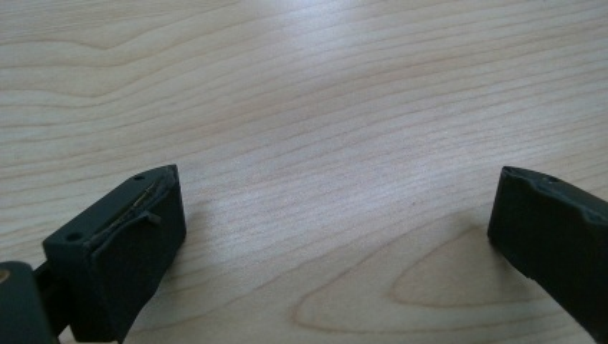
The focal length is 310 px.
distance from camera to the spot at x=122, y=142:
11 cm
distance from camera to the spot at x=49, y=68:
12 cm
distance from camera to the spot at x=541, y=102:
11 cm
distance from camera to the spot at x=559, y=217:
6 cm
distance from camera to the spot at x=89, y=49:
13 cm
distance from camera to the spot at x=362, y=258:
9 cm
